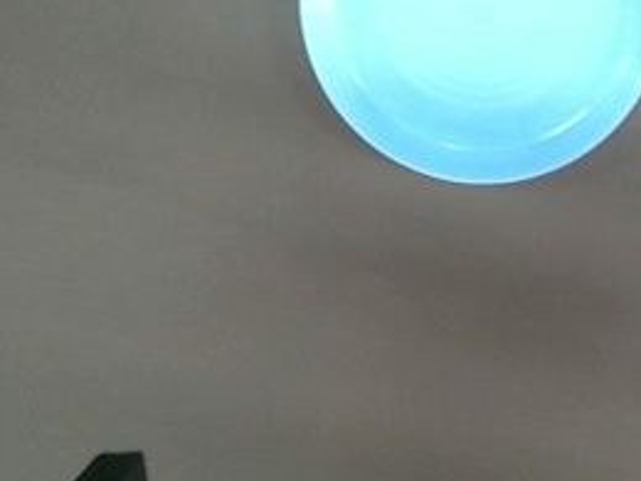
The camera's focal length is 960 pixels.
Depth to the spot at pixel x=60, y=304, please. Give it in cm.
57.9 centimeters.
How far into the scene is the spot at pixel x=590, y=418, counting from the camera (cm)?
53.6 centimeters.
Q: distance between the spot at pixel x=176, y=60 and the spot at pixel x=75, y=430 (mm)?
227 millimeters.
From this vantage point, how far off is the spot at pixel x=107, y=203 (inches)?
21.9 inches.
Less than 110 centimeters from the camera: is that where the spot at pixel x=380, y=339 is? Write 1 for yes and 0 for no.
1
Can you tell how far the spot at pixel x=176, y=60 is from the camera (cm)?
52.5 centimeters.
